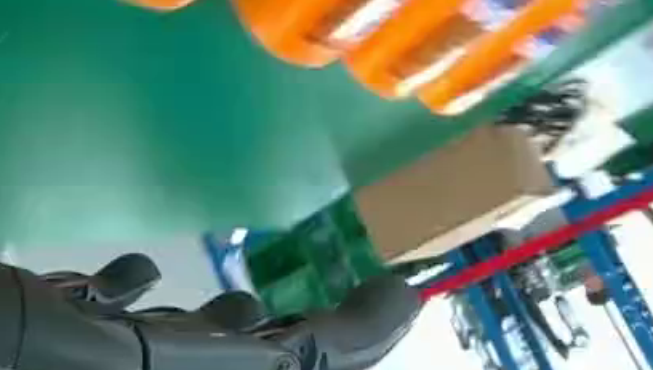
Estimate depth: the surface at 538,111. No need to be exact. approximately 98 centimeters
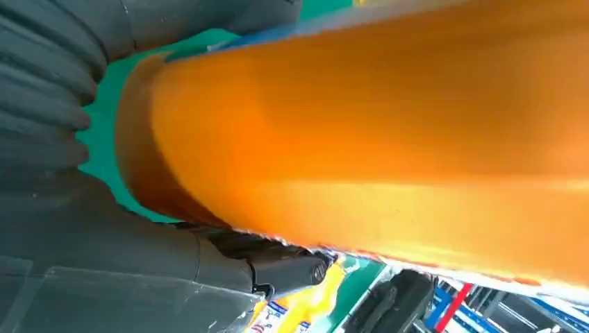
Estimate depth: the surface at 350,264. No need to be exact. approximately 46 centimeters
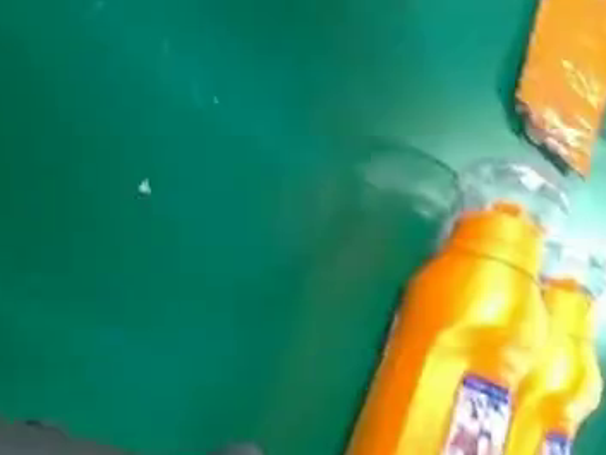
Estimate depth: the surface at 177,43. No need to be exact. approximately 29 centimeters
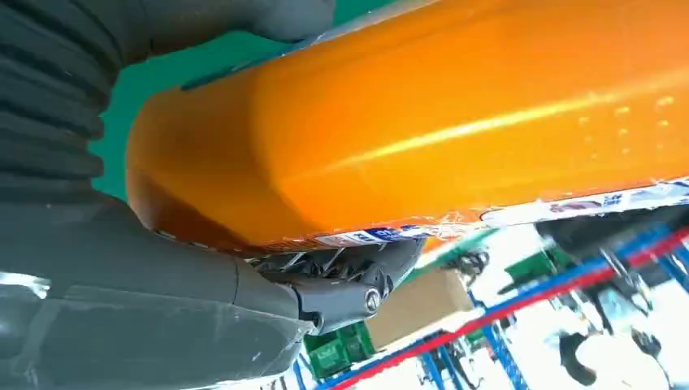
Estimate depth: the surface at 422,328. No need to be exact. approximately 82 centimeters
